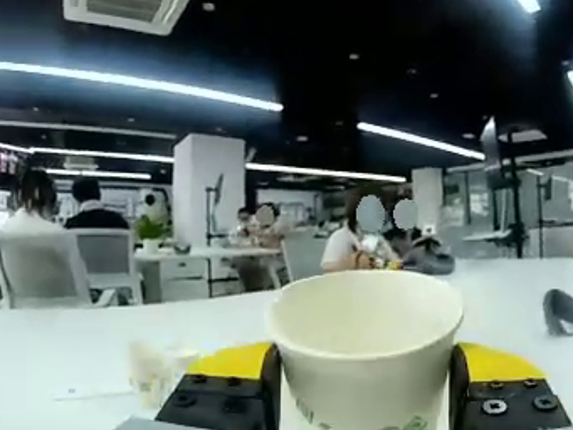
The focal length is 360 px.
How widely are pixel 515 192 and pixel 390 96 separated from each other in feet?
8.433

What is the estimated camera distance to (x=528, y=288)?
92.7cm

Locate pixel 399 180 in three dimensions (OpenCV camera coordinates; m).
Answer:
(1.676, -0.511, 5.119)

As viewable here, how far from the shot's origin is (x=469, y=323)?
71.0cm

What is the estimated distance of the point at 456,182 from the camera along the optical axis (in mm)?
4752

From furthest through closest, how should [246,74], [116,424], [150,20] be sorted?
[246,74]
[150,20]
[116,424]

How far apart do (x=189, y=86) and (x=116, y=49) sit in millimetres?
951

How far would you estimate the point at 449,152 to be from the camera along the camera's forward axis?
197.14 inches

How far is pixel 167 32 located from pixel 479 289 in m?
2.697

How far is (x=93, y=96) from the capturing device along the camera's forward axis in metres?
4.030

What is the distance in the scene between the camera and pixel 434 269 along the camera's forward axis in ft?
4.581

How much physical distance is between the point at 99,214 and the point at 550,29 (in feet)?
12.662

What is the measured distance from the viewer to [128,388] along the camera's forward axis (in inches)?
19.01

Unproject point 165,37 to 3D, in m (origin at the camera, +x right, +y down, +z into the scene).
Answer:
(-1.169, -1.518, 2.792)

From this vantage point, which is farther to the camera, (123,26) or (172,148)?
(172,148)

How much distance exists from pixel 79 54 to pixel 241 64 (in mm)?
1737

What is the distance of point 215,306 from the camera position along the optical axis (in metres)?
1.082

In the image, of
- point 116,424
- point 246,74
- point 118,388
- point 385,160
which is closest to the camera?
point 116,424

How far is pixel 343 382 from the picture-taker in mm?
97

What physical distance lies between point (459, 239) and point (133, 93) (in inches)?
157.45

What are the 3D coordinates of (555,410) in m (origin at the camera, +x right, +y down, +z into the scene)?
(0.062, 0.052, 0.060)

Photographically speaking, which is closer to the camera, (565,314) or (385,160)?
(565,314)

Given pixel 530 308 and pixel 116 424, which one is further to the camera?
pixel 530 308
